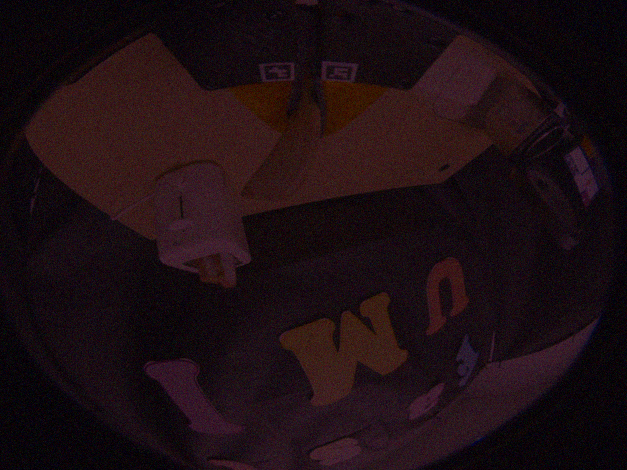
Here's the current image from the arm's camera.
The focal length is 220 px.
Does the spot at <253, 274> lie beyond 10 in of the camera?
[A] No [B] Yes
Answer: [B] Yes
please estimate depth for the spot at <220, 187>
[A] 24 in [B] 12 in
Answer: [B] 12 in
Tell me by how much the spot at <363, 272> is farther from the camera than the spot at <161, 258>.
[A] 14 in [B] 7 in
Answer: [A] 14 in
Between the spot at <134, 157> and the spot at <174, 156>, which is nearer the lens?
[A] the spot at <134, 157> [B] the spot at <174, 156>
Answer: [A] the spot at <134, 157>
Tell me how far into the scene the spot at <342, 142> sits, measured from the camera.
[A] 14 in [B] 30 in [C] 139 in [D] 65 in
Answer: [A] 14 in
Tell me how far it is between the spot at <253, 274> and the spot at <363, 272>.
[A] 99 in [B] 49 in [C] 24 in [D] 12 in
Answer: [D] 12 in
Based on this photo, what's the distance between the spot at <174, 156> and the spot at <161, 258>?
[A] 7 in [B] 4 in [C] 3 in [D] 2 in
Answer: [A] 7 in
